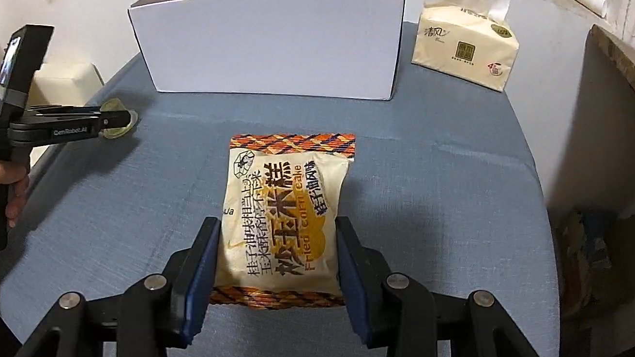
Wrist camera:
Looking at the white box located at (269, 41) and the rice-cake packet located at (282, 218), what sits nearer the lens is the rice-cake packet.
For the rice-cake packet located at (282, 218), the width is 1.8 in.
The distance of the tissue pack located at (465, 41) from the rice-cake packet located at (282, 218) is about 12.9 in.
